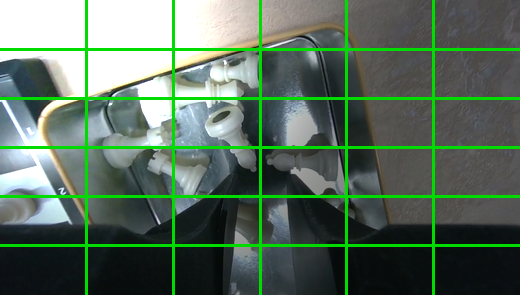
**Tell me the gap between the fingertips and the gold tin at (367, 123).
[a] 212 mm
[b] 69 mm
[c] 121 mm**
[b] 69 mm

